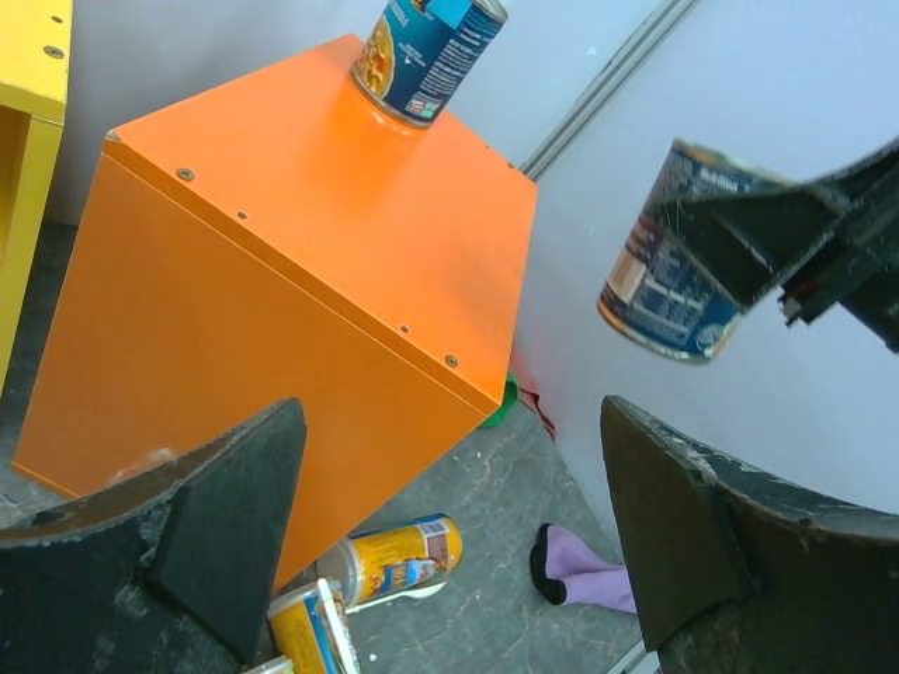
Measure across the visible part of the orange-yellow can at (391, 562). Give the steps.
Physical span ≈ 6.4 cm
Edge pixels: (382, 530), (400, 592)
Span in the image = sqrt((400 - 382)^2 + (592 - 530)^2) = 65 px
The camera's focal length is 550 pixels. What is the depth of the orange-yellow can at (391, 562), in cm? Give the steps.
Depth = focal length * physical span / span in the image = 550 * 6.4 / 65 = 54.2 cm
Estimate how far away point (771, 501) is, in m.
0.077
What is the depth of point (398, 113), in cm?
45.7
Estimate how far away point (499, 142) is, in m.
0.893
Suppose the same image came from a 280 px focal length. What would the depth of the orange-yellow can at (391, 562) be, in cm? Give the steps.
Depth = focal length * physical span / span in the image = 280 * 6.4 / 65 = 27.6 cm
